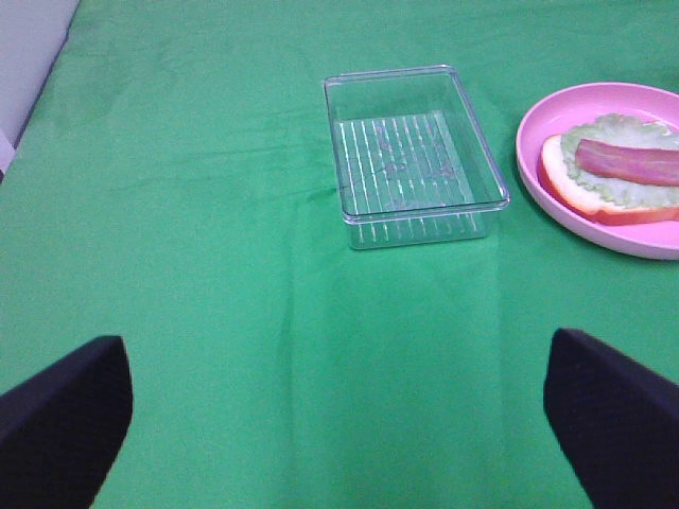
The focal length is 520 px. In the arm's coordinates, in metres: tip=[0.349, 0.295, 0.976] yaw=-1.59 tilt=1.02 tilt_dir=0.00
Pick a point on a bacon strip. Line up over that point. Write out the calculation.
Bacon strip: at (654, 167)
Going straight down, the gripper lands: below the picture
Gap right in the picture ~ 0.269 m
Gap up in the picture ~ 0.269 m
Picture right, in the arm's axes = (cos(yaw), sin(yaw)) = (cos(-1.59), sin(-1.59)) = (-0.019, -1.000)
Picture up, in the arm's axes = (-sin(yaw), cos(yaw)) = (1.000, -0.019)
Move = gap right * picture right + gap up * picture up = 0.269 * (-0.019, -1.000) + 0.269 * (1.000, -0.019) = (0.264, -0.274) m
Target = tip + move = (0.349, 0.295) + (0.264, -0.274) = (0.613, 0.021) m
Distance to move = sqrt(0.264**2 + (-0.274)**2) = 0.380 m
Lined up already (within 0.02 m)? 0.380 >= 0.02, so no
